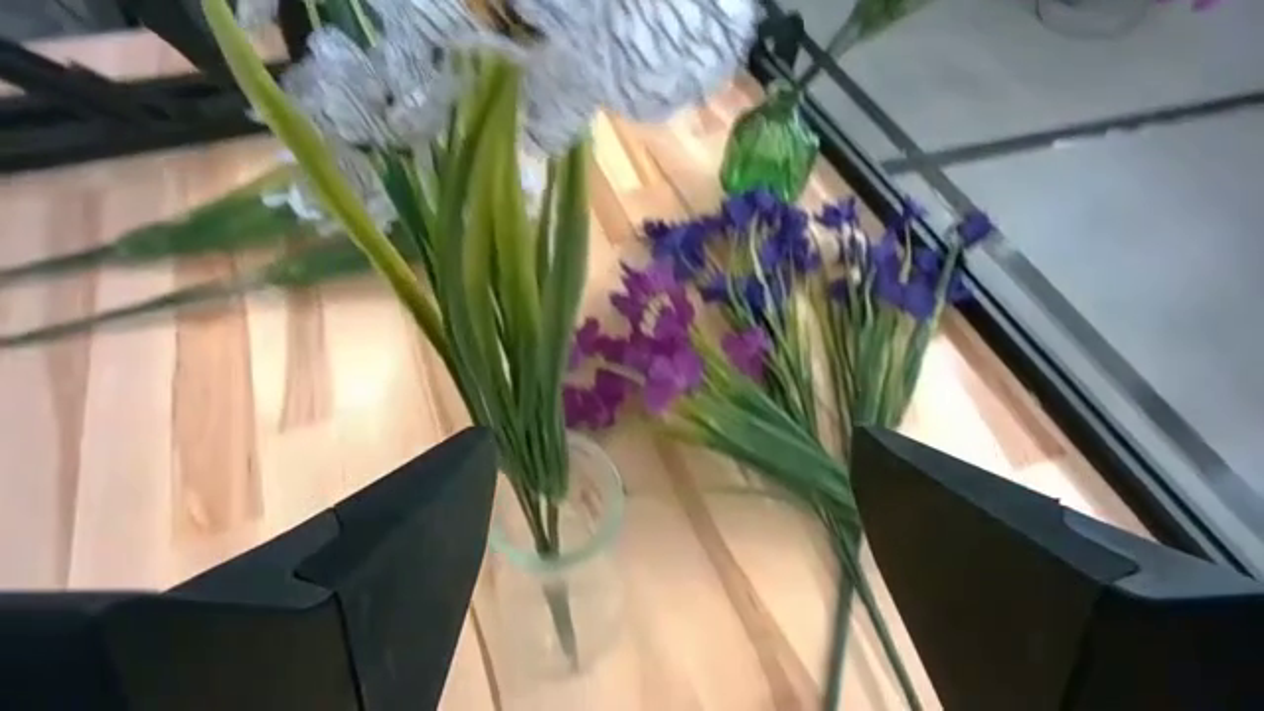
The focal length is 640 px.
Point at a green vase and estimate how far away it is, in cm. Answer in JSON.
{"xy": [771, 151], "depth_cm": 46.0}
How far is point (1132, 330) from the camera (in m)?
1.584
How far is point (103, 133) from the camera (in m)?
0.475
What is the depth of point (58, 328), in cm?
38.8
